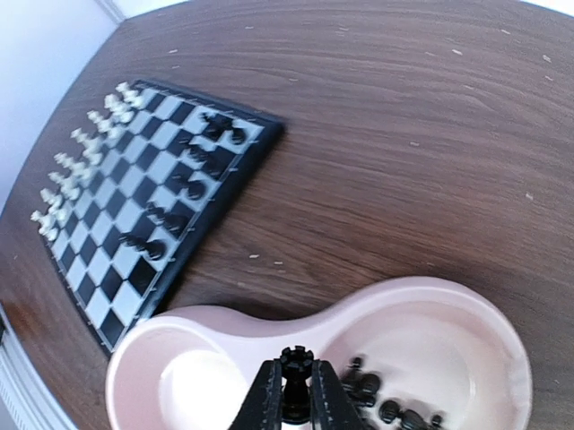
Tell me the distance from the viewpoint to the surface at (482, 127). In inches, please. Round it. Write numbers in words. Nine inches
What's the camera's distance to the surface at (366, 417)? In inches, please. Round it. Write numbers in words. Seven inches
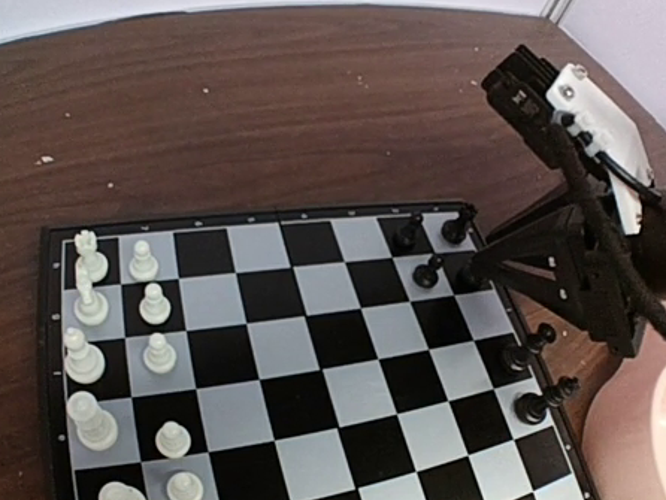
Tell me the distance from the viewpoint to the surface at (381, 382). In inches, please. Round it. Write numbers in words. Ten inches
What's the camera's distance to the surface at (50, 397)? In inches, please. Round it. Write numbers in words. Eight inches
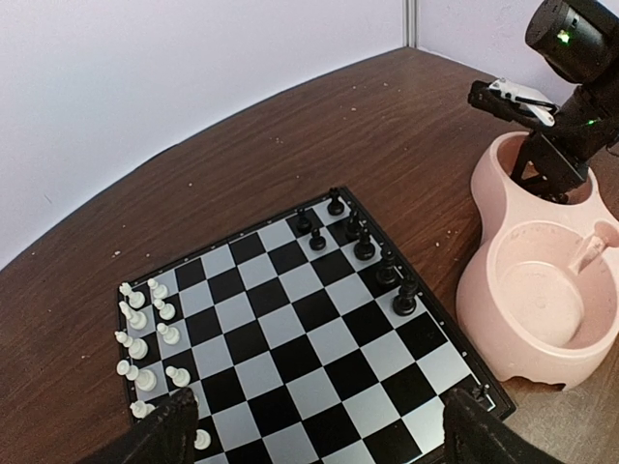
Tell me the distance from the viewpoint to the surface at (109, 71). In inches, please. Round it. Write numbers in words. Fifteen inches
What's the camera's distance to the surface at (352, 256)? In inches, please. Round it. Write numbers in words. Twelve inches
